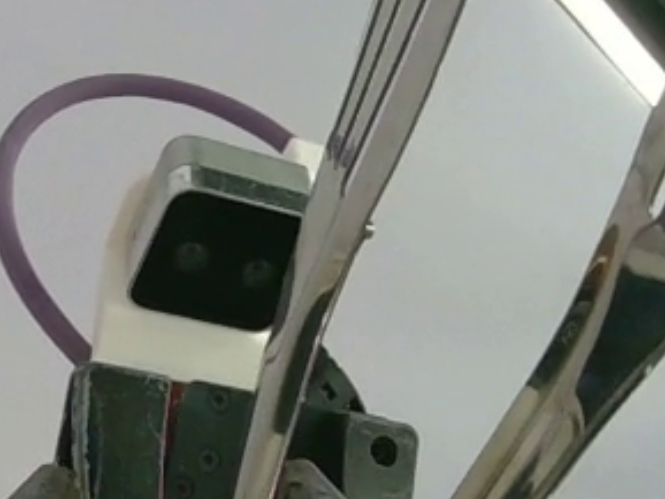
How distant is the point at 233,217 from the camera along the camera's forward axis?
242mm

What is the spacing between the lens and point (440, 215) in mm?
838

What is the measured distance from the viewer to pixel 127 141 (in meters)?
0.765

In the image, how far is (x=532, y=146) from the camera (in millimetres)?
870

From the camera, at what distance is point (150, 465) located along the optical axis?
8.42 inches

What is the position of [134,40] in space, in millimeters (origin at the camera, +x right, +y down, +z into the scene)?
(-155, -161, 774)

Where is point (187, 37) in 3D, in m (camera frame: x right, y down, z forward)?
(-0.116, -0.164, 0.787)

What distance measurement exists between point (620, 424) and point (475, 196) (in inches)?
9.34

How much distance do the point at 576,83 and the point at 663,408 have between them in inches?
11.40

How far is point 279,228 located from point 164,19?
0.576m

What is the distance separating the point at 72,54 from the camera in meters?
0.758

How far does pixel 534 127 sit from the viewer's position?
87.2cm

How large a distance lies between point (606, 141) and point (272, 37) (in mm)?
299

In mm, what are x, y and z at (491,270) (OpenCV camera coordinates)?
(126, 19, 849)

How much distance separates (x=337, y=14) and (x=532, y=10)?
0.554 feet

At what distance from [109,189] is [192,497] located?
0.556 meters

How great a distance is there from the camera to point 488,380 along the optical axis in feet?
2.758

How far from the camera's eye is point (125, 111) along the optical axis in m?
0.766
